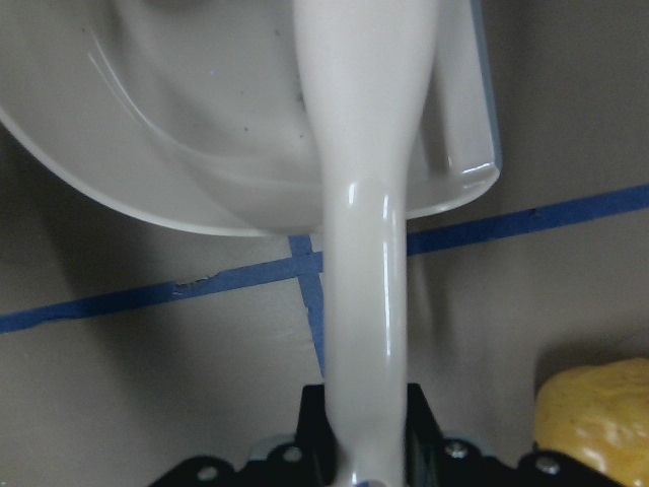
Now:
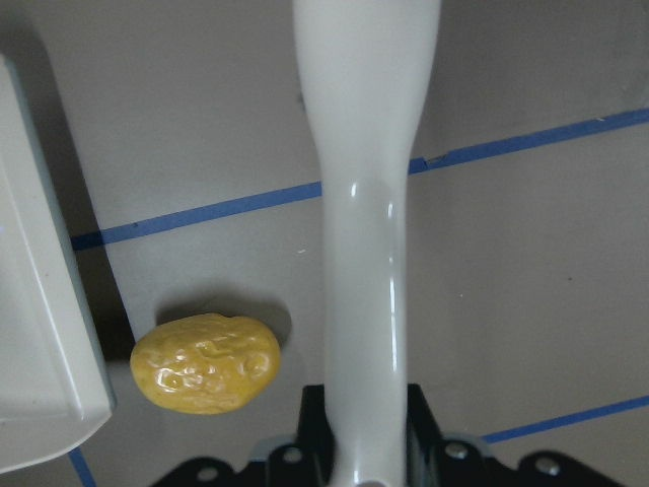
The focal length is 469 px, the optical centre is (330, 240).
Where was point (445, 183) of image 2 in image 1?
out of view
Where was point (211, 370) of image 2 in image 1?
out of view
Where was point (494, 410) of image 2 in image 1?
out of view
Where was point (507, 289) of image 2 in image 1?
out of view
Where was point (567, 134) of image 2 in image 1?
out of view
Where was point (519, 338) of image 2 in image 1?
out of view
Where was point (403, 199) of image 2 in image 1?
moved
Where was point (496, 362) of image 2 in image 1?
out of view
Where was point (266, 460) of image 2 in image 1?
on the gripper
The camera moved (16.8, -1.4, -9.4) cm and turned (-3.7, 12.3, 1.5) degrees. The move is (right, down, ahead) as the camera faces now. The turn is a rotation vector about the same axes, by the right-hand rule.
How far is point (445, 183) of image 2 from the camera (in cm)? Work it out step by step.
Same point in image 1: out of view, so can't triangulate
Estimated depth ≈ 31.6 cm
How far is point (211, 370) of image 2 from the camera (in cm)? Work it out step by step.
Same point in image 1: out of view, so can't triangulate
Estimated depth ≈ 28.7 cm
